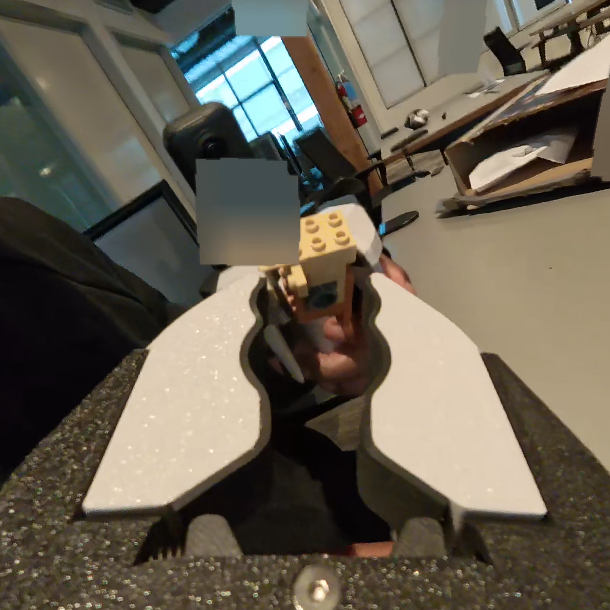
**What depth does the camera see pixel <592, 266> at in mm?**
315

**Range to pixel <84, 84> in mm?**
2791

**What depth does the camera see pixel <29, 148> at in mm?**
2242

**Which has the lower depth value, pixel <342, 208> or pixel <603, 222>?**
pixel <342, 208>

